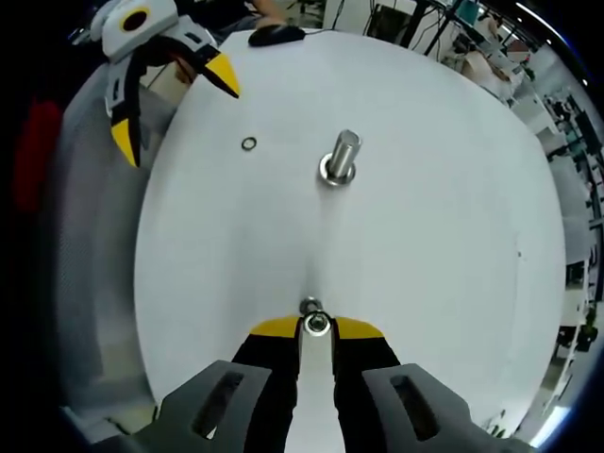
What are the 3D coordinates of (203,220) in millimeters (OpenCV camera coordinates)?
(-109, -11, 187)

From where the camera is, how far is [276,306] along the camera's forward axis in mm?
177

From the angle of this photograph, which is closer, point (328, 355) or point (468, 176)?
point (328, 355)

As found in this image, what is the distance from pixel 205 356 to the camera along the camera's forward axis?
16.1 centimetres

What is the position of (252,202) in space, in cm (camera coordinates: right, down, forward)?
(-5.6, -2.9, 19.4)

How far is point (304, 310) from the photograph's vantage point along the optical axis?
17.8cm

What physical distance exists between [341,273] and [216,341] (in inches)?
5.72

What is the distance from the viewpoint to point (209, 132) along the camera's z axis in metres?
0.21

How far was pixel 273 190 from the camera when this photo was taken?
0.647ft

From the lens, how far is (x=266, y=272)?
182mm

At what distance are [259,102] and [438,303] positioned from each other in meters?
0.34

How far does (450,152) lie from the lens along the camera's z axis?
8.90 inches

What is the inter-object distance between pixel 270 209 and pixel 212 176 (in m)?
0.08

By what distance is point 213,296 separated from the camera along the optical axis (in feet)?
0.57

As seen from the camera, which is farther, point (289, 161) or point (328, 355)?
point (289, 161)

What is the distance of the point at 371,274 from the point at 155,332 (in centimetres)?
25.5

